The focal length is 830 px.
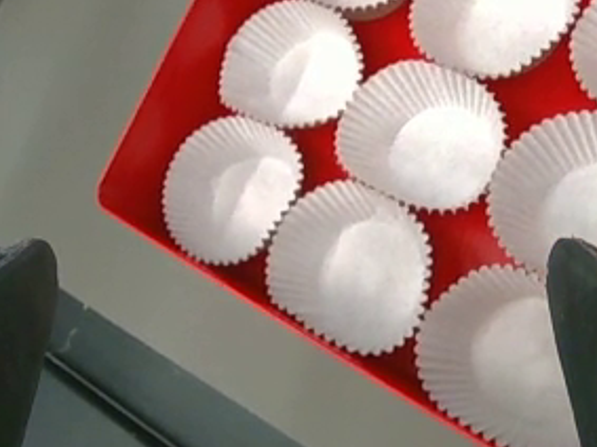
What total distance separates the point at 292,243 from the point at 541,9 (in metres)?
0.15

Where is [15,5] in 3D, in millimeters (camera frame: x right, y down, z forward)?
(-193, -149, 557)

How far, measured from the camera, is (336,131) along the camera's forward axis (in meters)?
0.39

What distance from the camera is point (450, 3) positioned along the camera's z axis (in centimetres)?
36.8

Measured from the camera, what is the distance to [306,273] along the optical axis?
1.216 feet

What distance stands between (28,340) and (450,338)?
221mm

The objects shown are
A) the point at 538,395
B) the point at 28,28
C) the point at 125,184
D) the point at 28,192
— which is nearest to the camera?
the point at 538,395

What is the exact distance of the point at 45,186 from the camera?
0.50 metres

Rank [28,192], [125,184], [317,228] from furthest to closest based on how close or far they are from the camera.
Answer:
1. [28,192]
2. [125,184]
3. [317,228]

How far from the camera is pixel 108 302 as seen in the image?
0.46 metres

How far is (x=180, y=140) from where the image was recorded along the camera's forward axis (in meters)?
0.42

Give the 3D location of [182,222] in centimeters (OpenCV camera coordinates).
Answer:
(-5.6, -0.1, 40.5)

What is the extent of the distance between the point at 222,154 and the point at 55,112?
157 mm

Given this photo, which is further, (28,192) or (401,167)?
(28,192)

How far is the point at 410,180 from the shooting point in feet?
1.18

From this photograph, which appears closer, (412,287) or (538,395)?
(538,395)

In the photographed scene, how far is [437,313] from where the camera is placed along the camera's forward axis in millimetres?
330

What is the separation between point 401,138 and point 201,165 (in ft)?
0.34

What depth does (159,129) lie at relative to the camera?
40.3 centimetres

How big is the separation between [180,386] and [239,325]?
0.161ft

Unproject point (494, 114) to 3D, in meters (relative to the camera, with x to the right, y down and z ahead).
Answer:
(0.081, -0.045, 0.337)

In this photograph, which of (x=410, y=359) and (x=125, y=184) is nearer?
(x=410, y=359)

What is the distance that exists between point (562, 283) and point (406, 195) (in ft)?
0.71
